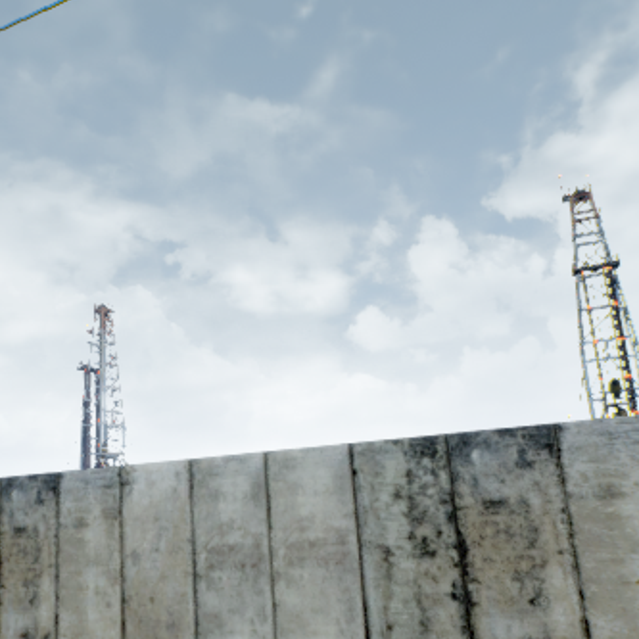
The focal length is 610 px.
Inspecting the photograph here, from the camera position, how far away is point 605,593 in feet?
21.3

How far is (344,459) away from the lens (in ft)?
25.8

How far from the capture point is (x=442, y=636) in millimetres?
6965

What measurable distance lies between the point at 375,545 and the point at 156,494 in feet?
10.9

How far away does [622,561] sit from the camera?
6.53 metres

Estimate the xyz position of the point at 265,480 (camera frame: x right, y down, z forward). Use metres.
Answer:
(-0.74, 2.21, 8.18)

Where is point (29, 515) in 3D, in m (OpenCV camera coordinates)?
(-4.63, 3.15, 9.46)

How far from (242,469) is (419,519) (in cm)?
250

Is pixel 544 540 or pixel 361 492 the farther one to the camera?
pixel 361 492

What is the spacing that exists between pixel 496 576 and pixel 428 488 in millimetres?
1220

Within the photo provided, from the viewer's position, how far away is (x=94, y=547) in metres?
8.90

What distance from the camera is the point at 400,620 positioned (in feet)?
23.5

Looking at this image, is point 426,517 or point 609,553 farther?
point 426,517

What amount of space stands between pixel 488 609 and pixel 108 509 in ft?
18.2

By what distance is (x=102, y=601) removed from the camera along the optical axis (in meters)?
8.65

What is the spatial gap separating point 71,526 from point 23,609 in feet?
4.97

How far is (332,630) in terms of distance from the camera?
7.41m

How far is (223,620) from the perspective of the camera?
793 centimetres

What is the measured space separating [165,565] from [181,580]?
0.33m

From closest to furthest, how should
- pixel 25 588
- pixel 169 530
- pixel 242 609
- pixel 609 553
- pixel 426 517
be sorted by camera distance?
pixel 609 553
pixel 426 517
pixel 242 609
pixel 169 530
pixel 25 588

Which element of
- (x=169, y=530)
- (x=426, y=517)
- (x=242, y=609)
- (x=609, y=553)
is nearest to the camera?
(x=609, y=553)

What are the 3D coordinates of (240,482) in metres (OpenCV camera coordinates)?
(-1.10, 2.28, 8.30)

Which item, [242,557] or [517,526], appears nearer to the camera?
[517,526]
